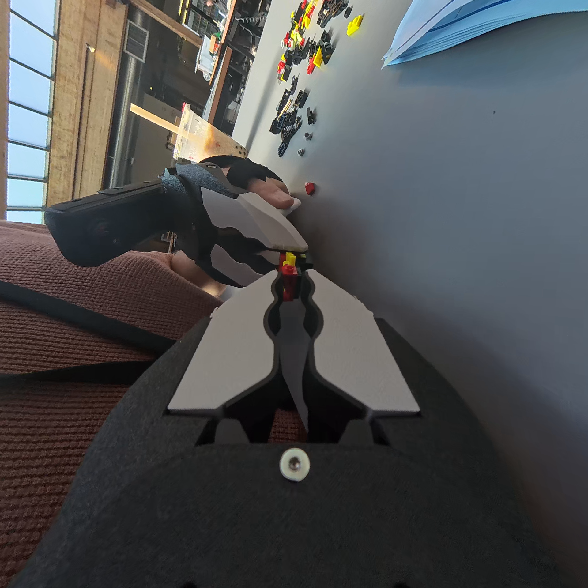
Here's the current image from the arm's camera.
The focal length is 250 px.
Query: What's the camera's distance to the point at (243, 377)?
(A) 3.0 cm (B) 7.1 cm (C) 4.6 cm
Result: B
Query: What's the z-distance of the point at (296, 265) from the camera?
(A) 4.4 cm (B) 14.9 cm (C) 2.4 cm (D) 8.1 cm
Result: B
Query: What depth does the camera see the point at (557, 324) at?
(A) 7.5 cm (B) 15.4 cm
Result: A
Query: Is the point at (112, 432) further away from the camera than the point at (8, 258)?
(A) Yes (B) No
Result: B
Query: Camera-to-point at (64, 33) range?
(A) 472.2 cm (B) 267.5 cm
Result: A
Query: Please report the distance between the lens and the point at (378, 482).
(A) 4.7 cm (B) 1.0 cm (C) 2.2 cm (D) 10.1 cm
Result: A
